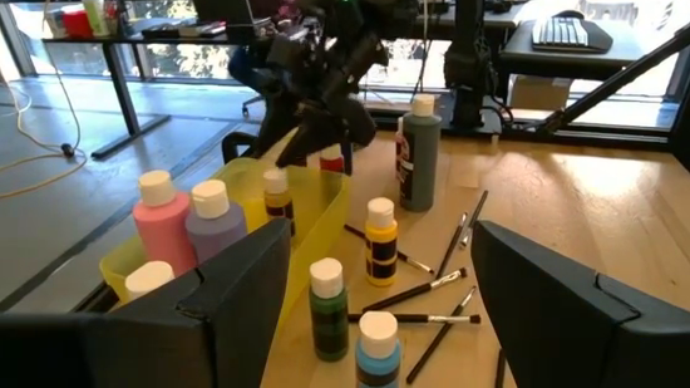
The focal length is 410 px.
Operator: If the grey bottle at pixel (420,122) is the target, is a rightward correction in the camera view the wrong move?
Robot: No
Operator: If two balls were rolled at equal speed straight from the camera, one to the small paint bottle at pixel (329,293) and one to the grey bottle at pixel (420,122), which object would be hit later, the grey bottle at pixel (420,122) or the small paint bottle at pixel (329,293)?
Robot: The grey bottle
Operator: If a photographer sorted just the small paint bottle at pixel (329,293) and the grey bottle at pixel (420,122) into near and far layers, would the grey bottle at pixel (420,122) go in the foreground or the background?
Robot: The background
